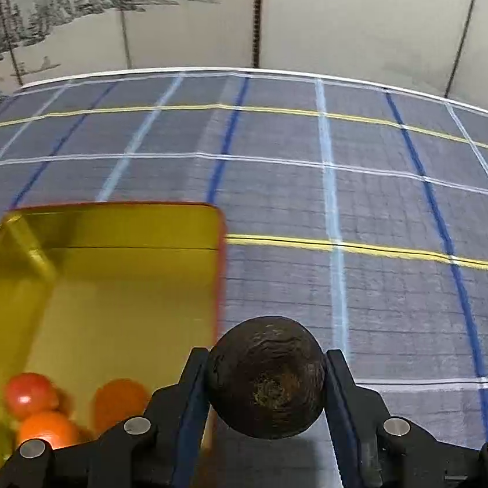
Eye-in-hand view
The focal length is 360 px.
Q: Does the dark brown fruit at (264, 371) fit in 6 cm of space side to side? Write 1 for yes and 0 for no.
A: 1
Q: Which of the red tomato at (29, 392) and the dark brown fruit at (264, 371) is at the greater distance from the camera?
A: the red tomato
